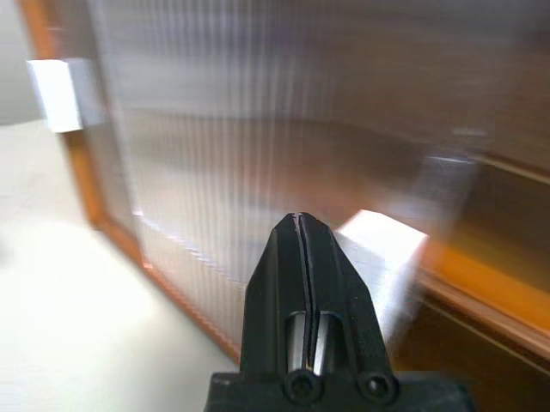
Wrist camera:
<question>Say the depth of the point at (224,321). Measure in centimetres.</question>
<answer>It's roughly 21.3 cm from the lens.</answer>
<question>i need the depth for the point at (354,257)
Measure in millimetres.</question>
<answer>Close to 110 mm.</answer>
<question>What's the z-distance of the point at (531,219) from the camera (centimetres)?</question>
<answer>Roughly 11.0 cm.</answer>
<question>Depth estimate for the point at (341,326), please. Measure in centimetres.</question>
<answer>I'd estimate 6.8 cm.</answer>
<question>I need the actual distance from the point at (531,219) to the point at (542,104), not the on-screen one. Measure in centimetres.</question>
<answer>Roughly 3.7 cm.</answer>
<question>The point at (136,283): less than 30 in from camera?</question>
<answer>yes</answer>
